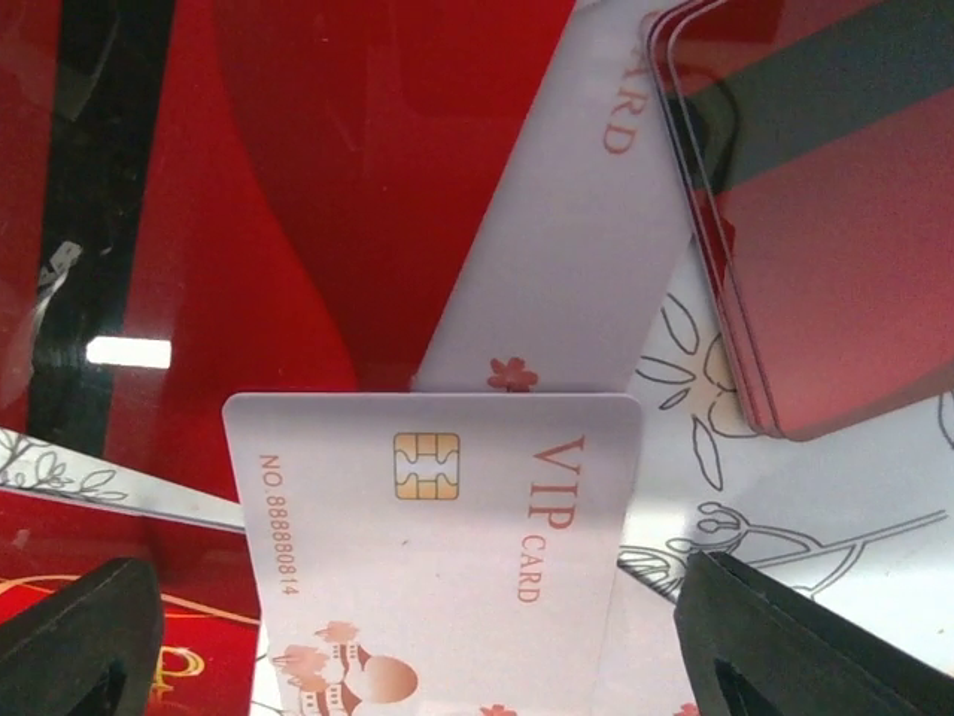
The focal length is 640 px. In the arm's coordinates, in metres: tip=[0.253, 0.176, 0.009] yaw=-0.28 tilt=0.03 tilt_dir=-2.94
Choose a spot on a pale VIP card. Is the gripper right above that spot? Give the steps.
Pale VIP card: at (434, 503)
Where the gripper would land: (426, 575)
Error right in the picture ≈ 0.001 m
Error up in the picture ≈ 0.014 m
Picture right, in the arm's axes = (cos(yaw), sin(yaw)) = (cos(-0.28), sin(-0.28)) = (0.961, -0.276)
Picture up, in the arm's axes = (-sin(yaw), cos(yaw)) = (0.276, 0.961)
Move = error right × picture right + error up × picture up = 0.001 × (0.961, -0.276) + 0.014 × (0.276, 0.961) = (0.005, 0.013) m
Target = tip + move = (0.253, 0.176) + (0.005, 0.013) = (0.258, 0.189) m
Distance to move = √(0.005² + 0.013²) = 0.014 m
Lined up (within 0.02 m)? 0.014 < 0.02, so yes
